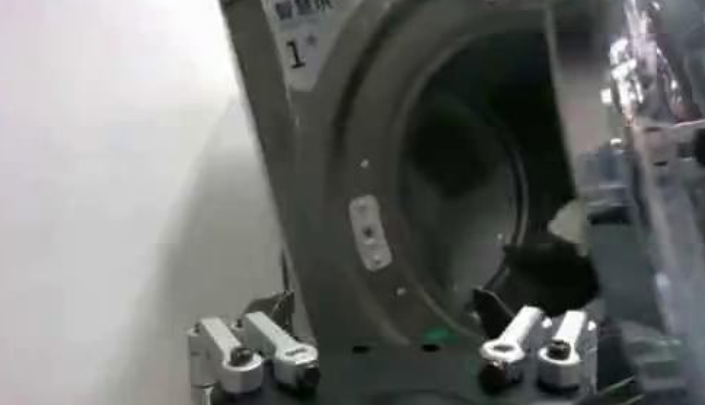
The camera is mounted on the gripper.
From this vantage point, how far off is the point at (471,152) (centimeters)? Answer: Estimated at 63.7 centimeters.
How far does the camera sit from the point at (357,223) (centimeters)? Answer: Looks like 57.5 centimeters.
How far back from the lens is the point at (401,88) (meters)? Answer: It's 0.578 meters away.
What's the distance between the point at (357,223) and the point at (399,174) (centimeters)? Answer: Just about 8.1 centimeters.
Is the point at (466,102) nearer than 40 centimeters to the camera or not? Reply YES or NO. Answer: NO
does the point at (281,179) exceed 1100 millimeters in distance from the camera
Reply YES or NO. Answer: NO
